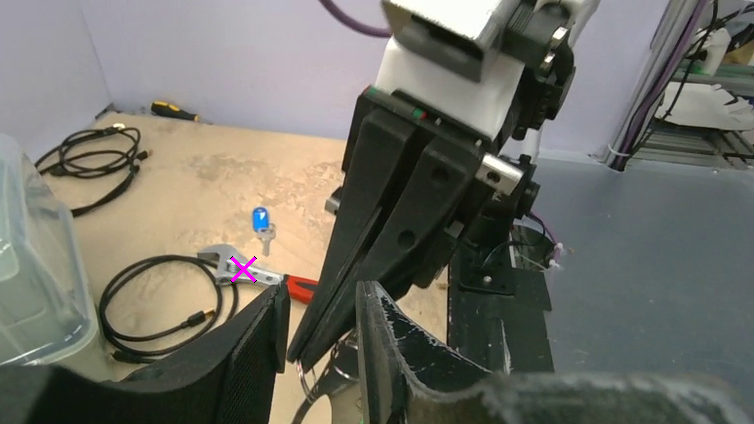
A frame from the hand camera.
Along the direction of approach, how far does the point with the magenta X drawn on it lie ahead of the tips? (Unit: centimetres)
22.7

